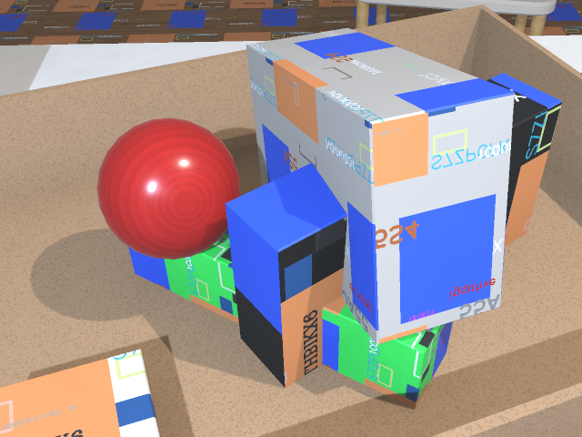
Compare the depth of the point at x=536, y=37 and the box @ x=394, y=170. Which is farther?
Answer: point at x=536, y=37
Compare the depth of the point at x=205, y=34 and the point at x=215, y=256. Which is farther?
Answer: point at x=205, y=34
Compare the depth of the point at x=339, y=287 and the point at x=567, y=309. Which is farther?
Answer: point at x=567, y=309
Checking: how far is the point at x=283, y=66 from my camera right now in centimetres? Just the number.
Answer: 32.6
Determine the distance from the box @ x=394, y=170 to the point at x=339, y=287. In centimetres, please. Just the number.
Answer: 7.8
